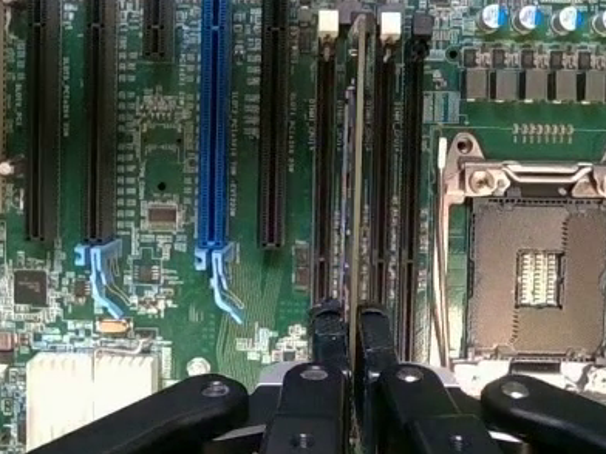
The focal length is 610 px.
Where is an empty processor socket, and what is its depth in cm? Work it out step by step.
Location: (544, 274)
Endpoints: (535, 355), (542, 199)
Size in the image = √((542 − 535)² + (355 − 199)²) = 156 px
True size ≈ 5.6 cm
Distance = focal length × true size ÷ size in the image = 610 × 5.6 ÷ 156 = 21.9 cm
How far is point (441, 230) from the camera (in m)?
0.214
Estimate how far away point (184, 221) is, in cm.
21.8
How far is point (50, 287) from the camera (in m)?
0.219
